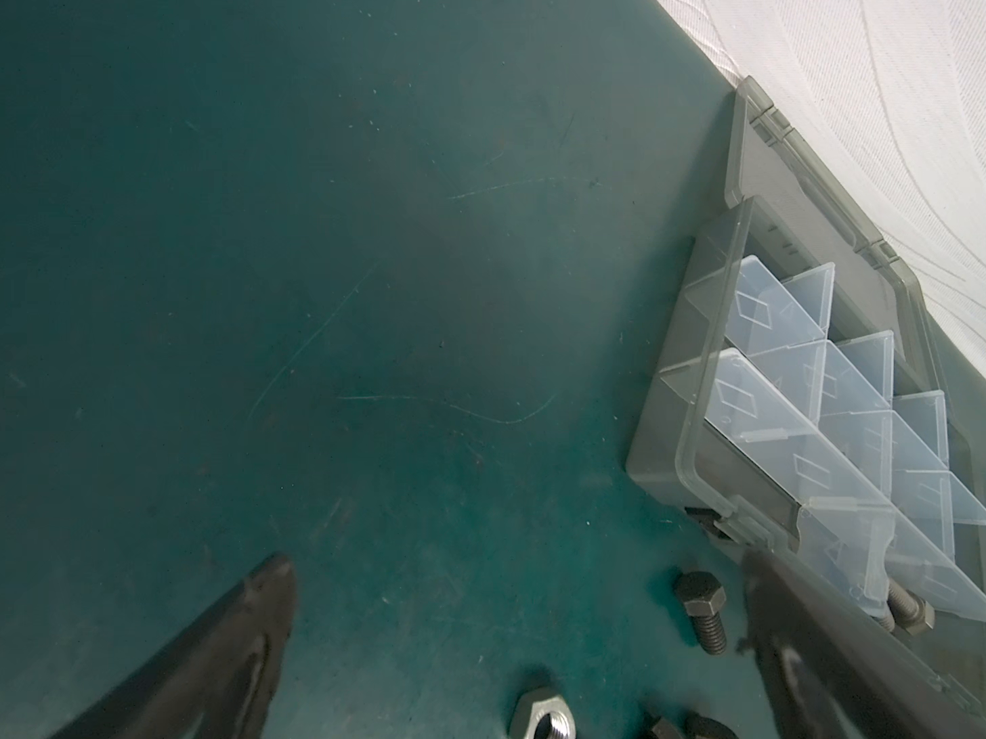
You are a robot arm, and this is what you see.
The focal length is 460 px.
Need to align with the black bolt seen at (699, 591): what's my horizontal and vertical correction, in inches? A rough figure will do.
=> 4 inches right, then 5 inches down
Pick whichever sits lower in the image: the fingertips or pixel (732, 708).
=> pixel (732, 708)
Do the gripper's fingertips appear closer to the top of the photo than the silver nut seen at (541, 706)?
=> yes
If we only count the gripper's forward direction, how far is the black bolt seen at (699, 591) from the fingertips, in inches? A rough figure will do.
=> 3 inches
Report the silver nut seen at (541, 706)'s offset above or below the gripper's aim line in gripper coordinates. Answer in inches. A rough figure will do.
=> 5 inches down
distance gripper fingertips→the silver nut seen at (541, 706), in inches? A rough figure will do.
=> 5 inches
